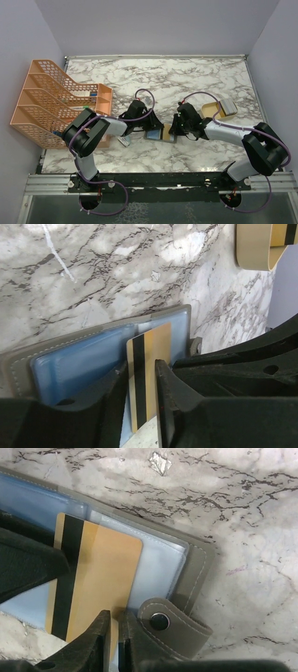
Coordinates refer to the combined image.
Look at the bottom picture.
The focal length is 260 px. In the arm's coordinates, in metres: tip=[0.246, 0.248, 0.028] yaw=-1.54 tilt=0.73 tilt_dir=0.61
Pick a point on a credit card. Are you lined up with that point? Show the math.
Credit card: at (102, 570)
Where the gripper would land if lowered vertically: (128, 606)
Error right in the picture ≈ -0.012 m
Error up in the picture ≈ 0.024 m
Picture right, in the arm's axes = (cos(yaw), sin(yaw)) = (cos(-1.54), sin(-1.54)) = (0.031, -1.000)
Picture up, in the arm's axes = (-sin(yaw), cos(yaw)) = (1.000, 0.031)
Move = error right × picture right + error up × picture up = -0.012 × (0.031, -1.000) + 0.024 × (1.000, 0.031) = (0.024, 0.013) m
Goal = tip + move = (0.246, 0.248) + (0.024, 0.013) = (0.270, 0.261) m
Distance to move = √(0.024² + 0.013²) = 0.027 m
Lined up (within 0.02 m)? 0.027 ≥ 0.02, so no
